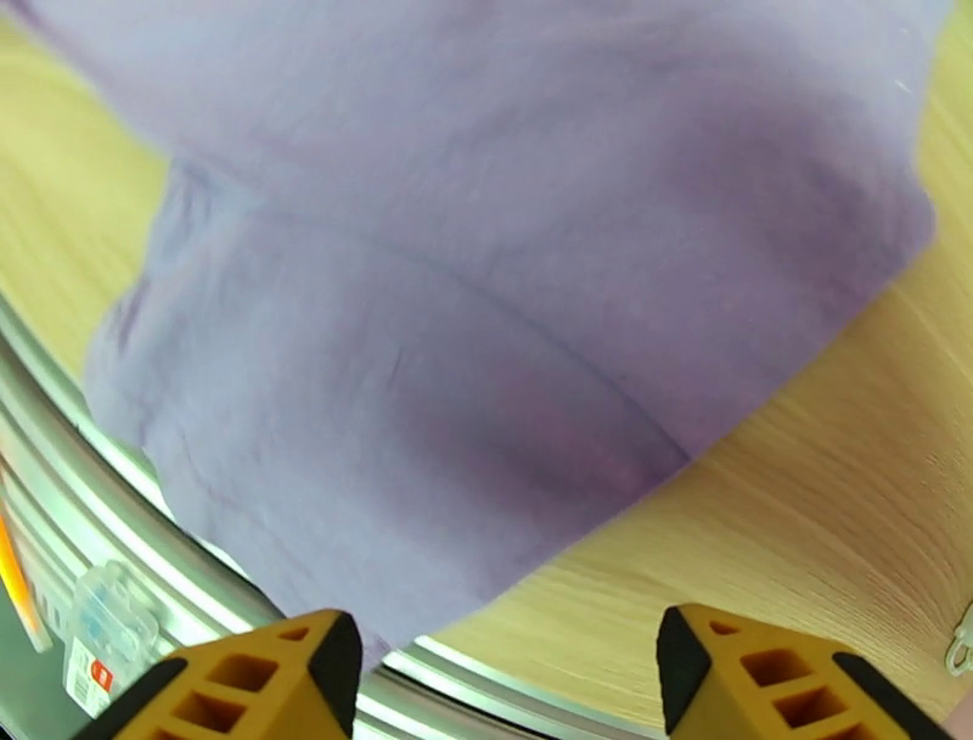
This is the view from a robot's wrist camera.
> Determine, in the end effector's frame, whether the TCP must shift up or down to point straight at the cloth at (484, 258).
up
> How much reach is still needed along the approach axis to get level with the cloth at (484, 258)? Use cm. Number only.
8.0
